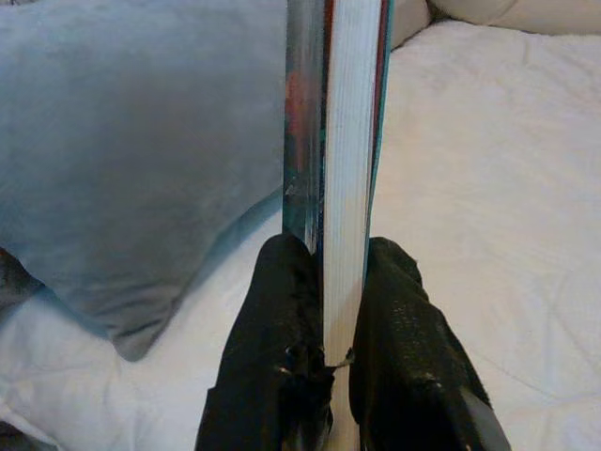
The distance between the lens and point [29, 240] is 25 centimetres.
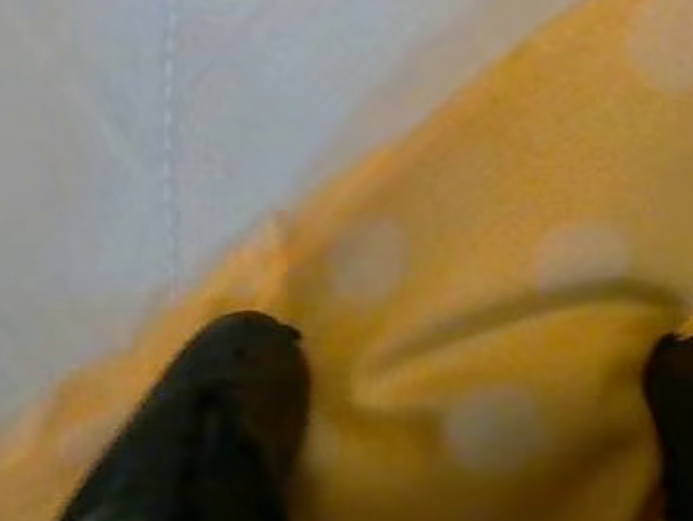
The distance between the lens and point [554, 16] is 10 centimetres.
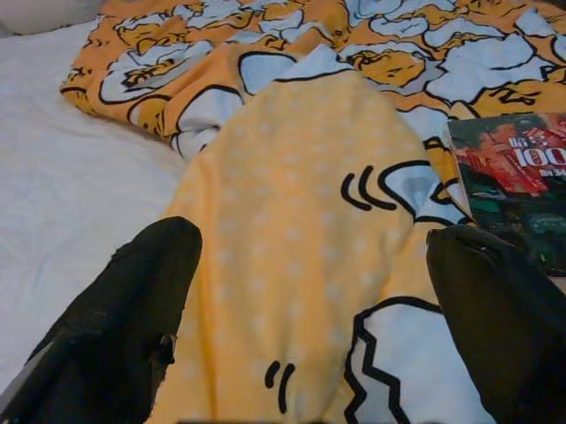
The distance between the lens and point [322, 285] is 23 centimetres.
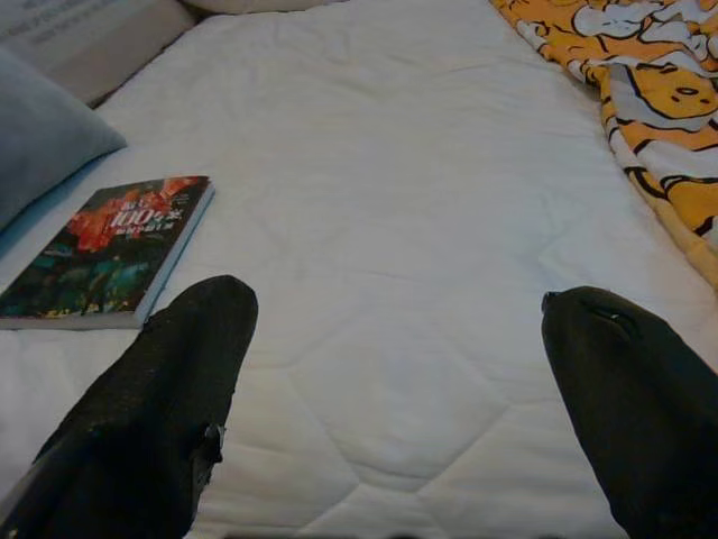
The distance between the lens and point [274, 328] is 35 centimetres.
